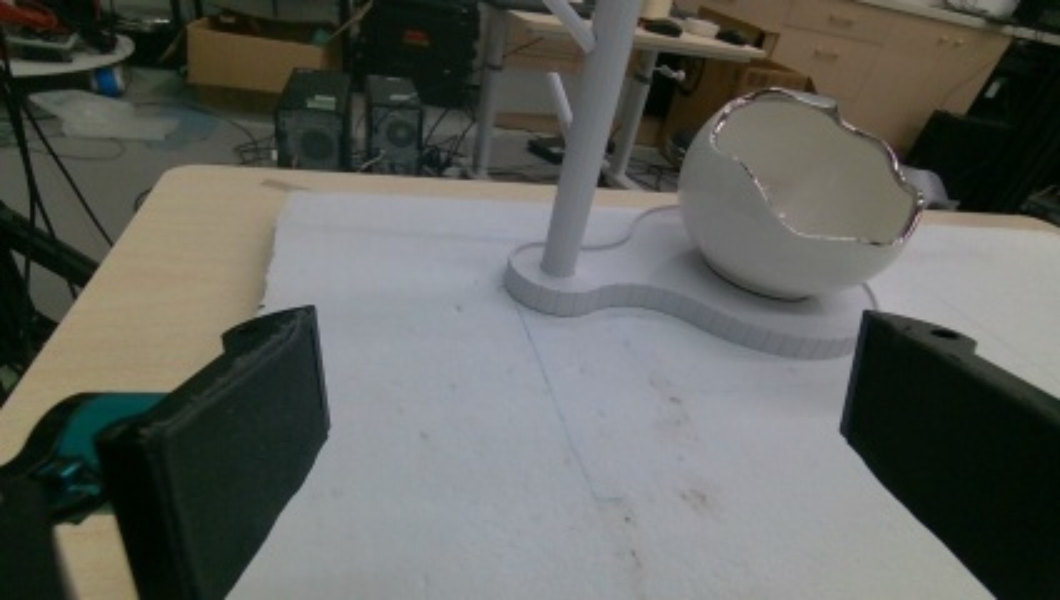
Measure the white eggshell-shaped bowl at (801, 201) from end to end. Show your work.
True span ≈ 12.6 cm
Edges: (704, 131), (879, 271)
Apparent span = sqrt((879 - 704)^2 + (271 - 131)^2) = 224 px
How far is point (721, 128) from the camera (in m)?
0.328
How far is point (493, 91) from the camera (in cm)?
176.1
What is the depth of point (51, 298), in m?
1.183
